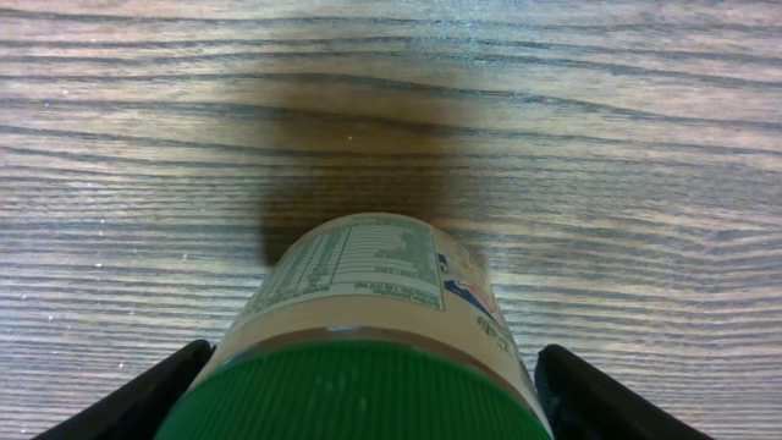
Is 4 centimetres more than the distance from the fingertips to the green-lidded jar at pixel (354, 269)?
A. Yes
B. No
A. Yes

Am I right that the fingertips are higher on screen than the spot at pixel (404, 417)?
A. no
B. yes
B. yes

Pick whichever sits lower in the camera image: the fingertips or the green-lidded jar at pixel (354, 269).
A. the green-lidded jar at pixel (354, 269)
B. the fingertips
B. the fingertips

